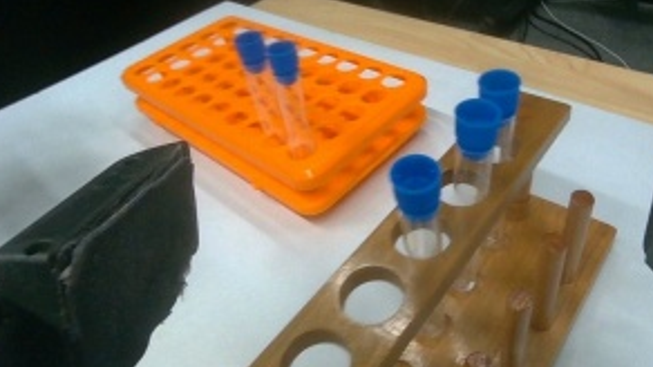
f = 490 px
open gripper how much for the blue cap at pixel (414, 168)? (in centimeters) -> 1.5 centimeters
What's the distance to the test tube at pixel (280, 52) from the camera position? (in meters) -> 0.247 meters
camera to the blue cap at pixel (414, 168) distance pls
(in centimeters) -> 15.6 centimeters
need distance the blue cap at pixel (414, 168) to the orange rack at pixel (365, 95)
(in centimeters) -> 18.4 centimeters
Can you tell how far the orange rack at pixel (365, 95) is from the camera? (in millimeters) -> 335 millimeters
